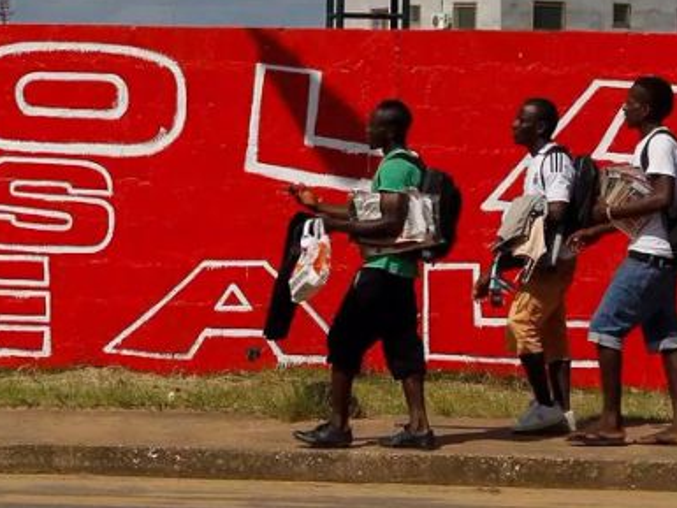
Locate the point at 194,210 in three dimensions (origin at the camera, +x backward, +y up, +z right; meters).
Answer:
(-11.40, 0.24, -0.79)

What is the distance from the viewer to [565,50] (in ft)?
36.8

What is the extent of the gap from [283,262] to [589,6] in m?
50.6

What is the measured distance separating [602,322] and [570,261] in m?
0.33

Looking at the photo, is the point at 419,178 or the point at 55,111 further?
the point at 55,111

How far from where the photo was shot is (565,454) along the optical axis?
9.31 metres

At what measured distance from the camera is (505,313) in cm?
1144

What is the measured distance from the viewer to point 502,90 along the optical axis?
11.2 meters

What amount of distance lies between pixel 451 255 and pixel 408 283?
228 cm

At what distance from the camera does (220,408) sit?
10451 millimetres

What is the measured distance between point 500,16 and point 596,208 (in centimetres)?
4886

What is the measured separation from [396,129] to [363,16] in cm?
1379

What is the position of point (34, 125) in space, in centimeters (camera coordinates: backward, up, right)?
(-1140, 70, -167)

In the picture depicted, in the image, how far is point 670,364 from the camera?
9379 millimetres

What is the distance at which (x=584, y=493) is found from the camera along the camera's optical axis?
29.9 ft

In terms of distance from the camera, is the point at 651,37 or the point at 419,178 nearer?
the point at 419,178

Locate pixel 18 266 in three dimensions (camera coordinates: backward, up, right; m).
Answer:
(-11.48, -0.07, -1.77)

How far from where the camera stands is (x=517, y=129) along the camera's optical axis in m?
9.26

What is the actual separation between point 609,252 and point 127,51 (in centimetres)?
283

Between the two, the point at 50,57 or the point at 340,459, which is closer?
the point at 340,459

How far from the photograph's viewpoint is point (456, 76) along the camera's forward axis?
1127 centimetres
